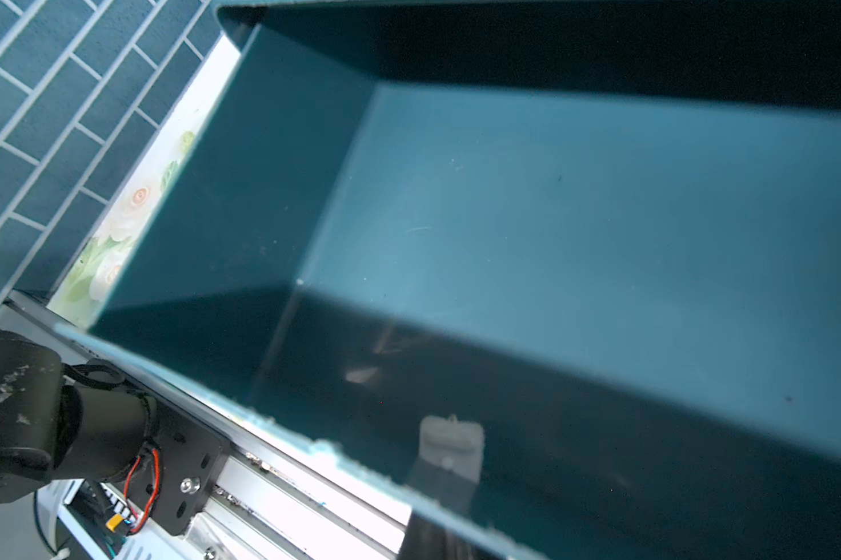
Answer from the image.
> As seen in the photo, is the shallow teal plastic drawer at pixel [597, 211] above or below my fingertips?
above
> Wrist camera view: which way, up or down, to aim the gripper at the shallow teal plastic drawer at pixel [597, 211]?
up
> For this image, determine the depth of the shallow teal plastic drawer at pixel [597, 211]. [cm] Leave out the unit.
12
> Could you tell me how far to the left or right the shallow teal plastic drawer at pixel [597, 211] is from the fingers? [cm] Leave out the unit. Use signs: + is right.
+5
